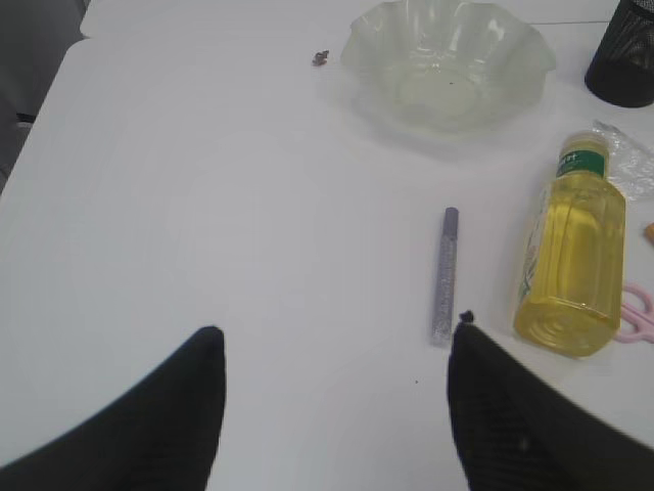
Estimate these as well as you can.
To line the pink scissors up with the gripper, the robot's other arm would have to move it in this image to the left.
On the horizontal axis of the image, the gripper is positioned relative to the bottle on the left.
